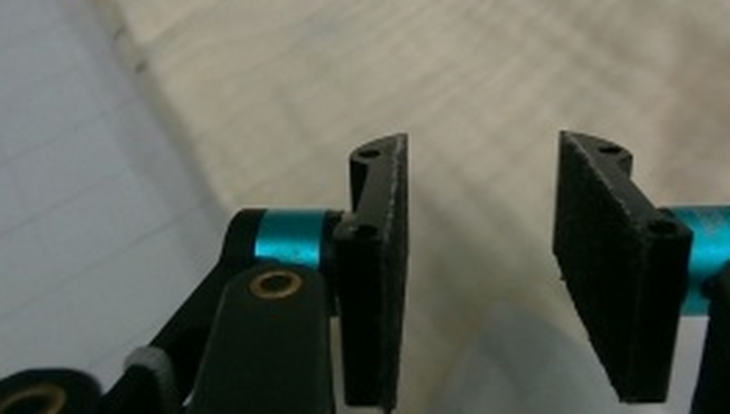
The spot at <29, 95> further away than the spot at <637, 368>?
Yes.
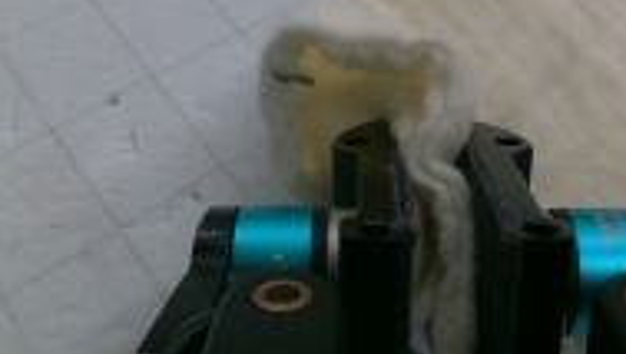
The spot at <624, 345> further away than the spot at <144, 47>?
No.
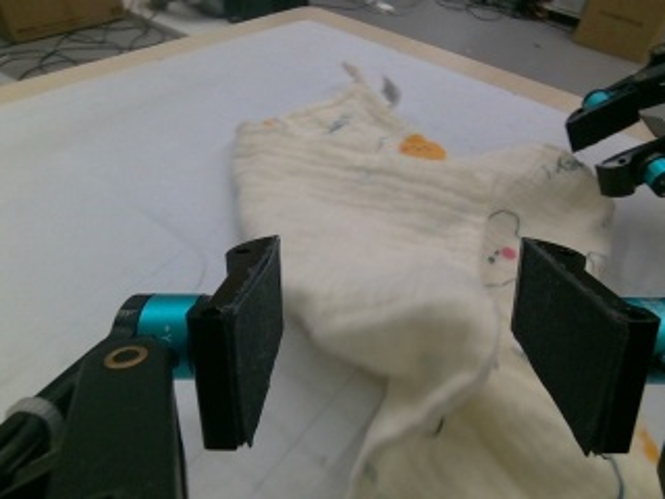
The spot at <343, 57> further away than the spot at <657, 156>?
Yes.
